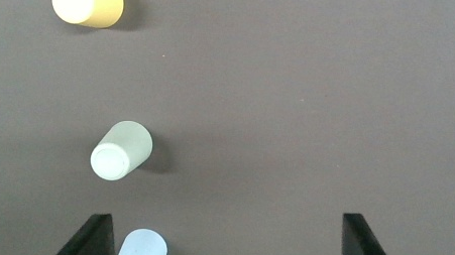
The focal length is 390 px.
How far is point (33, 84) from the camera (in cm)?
61.7
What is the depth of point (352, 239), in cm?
13.4
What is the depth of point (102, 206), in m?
0.656
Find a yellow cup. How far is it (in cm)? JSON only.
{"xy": [89, 2], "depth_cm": 50.7}
